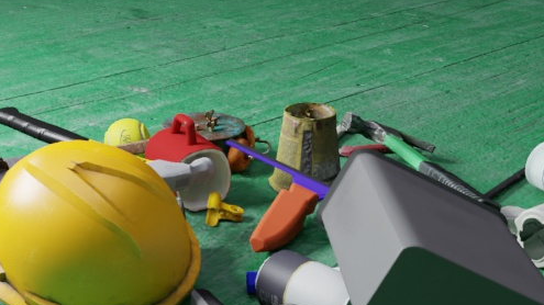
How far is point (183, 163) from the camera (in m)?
1.253
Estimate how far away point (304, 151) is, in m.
1.279
